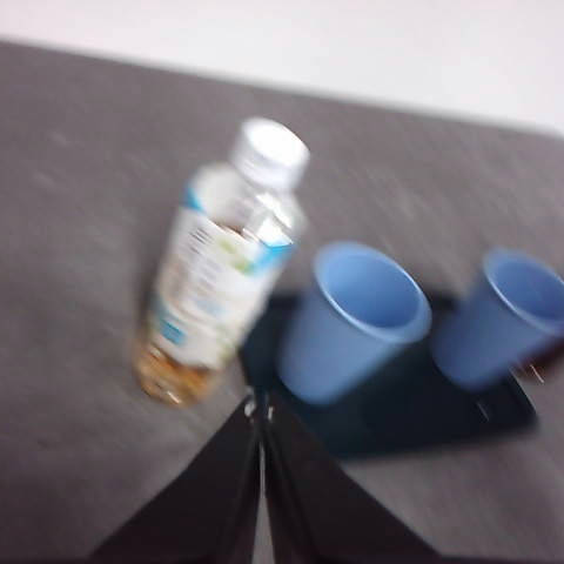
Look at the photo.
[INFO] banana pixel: Not in this picture
